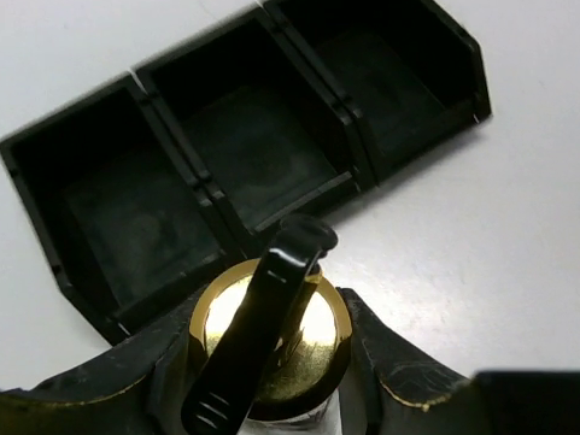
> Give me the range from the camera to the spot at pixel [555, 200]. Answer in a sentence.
Seen from the camera, the spot at pixel [555, 200] lies at a depth of 0.403 metres.
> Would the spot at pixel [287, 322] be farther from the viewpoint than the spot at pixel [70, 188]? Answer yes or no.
no
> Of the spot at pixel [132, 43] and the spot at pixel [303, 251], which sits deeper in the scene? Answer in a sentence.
Seen from the camera, of the spot at pixel [132, 43] and the spot at pixel [303, 251] the further one is the spot at pixel [132, 43].
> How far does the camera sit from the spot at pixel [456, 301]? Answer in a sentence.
From where the picture was taken, the spot at pixel [456, 301] is about 0.375 metres away.
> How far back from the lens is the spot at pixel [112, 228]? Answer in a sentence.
The picture puts the spot at pixel [112, 228] at a depth of 0.419 metres.
